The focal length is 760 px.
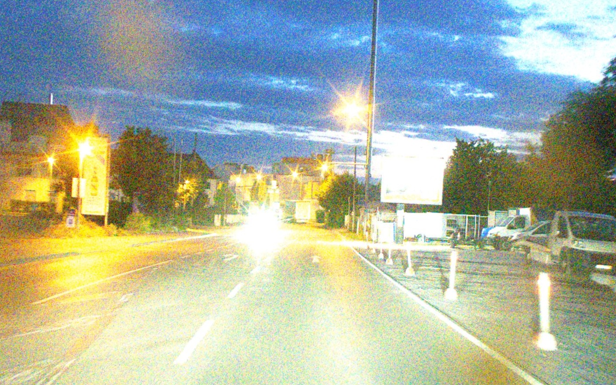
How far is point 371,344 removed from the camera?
902 centimetres

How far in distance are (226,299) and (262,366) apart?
18.4 feet

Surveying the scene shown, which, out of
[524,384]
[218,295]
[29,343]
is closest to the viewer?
[524,384]

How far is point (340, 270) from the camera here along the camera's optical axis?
69.1ft

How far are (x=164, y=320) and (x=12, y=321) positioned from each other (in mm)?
2045

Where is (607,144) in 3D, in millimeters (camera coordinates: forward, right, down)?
(22059, 8682, -1327)

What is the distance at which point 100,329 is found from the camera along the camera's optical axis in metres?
9.73

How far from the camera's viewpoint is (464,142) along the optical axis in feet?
256

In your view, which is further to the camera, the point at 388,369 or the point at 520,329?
the point at 520,329

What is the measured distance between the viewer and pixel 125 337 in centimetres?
920

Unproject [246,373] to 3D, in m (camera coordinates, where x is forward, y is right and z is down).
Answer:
(7.22, -0.59, 1.66)

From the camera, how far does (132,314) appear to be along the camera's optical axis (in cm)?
1120

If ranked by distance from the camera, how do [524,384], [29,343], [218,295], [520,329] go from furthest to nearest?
[218,295] > [520,329] > [29,343] > [524,384]

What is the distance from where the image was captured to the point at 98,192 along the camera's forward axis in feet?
135

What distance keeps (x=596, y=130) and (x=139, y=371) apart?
60.8ft

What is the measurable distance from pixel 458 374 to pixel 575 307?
7.36 m

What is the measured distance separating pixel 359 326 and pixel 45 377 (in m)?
4.75

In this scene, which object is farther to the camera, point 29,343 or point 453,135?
point 453,135

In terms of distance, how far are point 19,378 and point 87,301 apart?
19.3ft

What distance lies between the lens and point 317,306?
12.6 m

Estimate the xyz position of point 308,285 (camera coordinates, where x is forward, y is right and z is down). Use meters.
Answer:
(16.34, 0.02, 1.92)

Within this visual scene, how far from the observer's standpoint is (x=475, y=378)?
23.9ft
